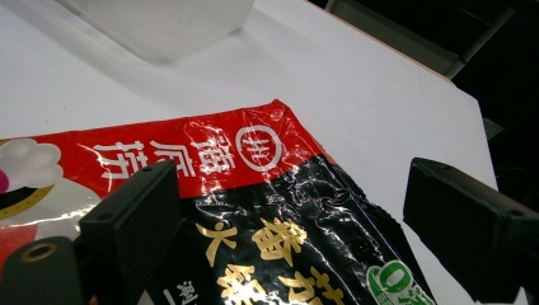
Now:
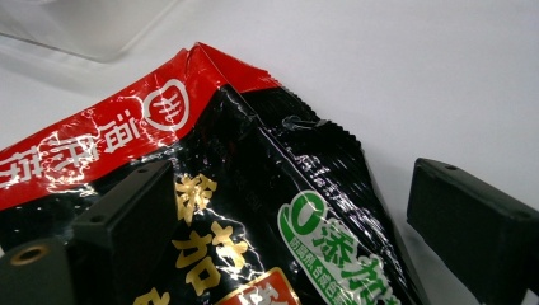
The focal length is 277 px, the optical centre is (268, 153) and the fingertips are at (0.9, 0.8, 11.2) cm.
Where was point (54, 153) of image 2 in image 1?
[157, 155]
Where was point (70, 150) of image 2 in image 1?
[170, 158]
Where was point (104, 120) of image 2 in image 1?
[198, 137]
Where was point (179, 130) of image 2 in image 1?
[265, 173]
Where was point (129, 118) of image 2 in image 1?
[222, 145]
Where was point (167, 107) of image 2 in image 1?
[254, 147]
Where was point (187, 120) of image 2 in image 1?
[274, 166]
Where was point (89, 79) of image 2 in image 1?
[127, 70]
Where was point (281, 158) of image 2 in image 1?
[373, 231]
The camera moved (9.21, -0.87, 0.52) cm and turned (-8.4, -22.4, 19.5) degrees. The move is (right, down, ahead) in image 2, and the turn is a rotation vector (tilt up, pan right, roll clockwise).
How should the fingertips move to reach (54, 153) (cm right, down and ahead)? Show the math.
In image 1: (157, 155)
Lens distortion: small
Corrected for the turn = (157, 155) rotated by (8.4, 22.4, -19.5) degrees = (269, 133)
Shift in x = 269 - 54 = 215 px
Pixels from centre = 269 - 268 = 1 px
Depth = (focal length · move right - pixels from centre · move ahead) / shift = (277 · 9.21 - 1 · 0.52) / 215 = (2551.17 - 0.52) / 215 = 2550.65 / 215 = 11.9 cm
Right of the camera = (x - centre x) · depth / focal length = (54 - 268) · 11.9 / 277 = -9.2 cm
Down from the camera = (y - centre y) · depth / focal length = (153 - 153) · 11.9 / 277 = 0.0 cm
Offset = (right, down, depth) - fingertips = (-9.2, 0.0, 11.9) - (0.9, 0.8, 11.2) = (-10.1, -0.8, 0.7) cm
Between the fingers? no
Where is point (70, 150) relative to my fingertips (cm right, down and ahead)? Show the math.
In image 1: (170, 158)
Lens distortion: small
Corrected for the turn = (170, 158) rotated by (8.4, 22.4, -19.5) degrees = (280, 131)
Shift in x = 280 - 70 = 210 px
Pixels from centre = 280 - 268 = 12 px
Depth = (focal length · move right - pixels from centre · move ahead) / shift = (277 · 9.21 - 12 · 0.52) / 210 = (2551.17 - 6.24) / 210 = 2544.93 / 210 = 12.1 cm
Right of the camera = (x - centre x) · depth / focal length = (70 - 268) · 12.1 / 277 = -8.6 cm
Down from the camera = (y - centre y) · depth / focal length = (150 - 153) · 12.1 / 277 = -0.1 cm
Offset = (right, down, depth) - fingertips = (-8.6, -0.1, 12.1) - (0.9, 0.8, 11.2) = (-9.5, -0.9, 0.9) cm
Between the fingers? no
